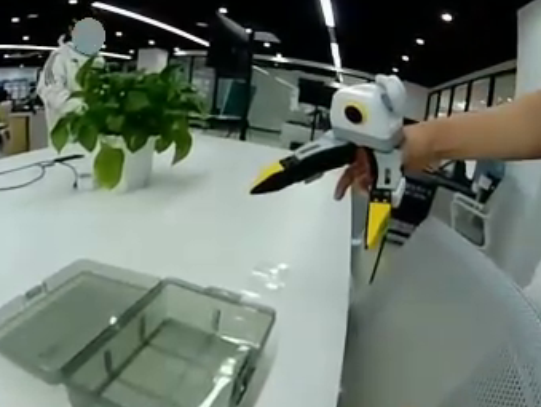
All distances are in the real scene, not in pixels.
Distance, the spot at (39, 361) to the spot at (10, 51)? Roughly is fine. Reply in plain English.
Straight-line distance, the spot at (39, 361) to the spot at (10, 51): 230 in.

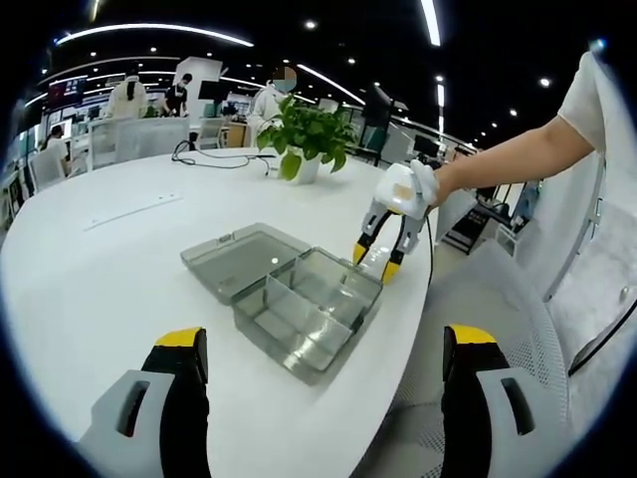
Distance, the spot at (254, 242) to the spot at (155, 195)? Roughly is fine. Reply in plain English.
Straight-line distance, the spot at (254, 242) to the spot at (155, 195): 14 in.

